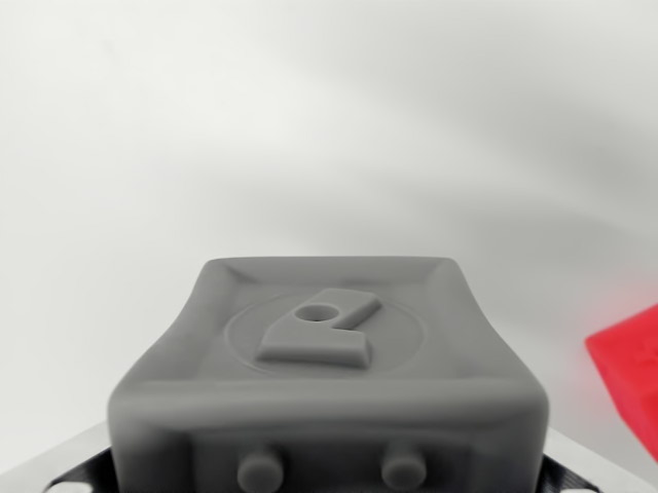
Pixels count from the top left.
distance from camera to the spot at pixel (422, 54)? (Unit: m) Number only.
0.24
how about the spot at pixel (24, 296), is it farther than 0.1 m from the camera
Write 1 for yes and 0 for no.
1
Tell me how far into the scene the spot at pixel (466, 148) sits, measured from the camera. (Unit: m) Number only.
0.25
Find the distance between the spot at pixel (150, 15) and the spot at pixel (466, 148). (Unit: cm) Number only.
15
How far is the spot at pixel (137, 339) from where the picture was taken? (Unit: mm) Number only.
276
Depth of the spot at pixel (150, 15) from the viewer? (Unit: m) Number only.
0.23
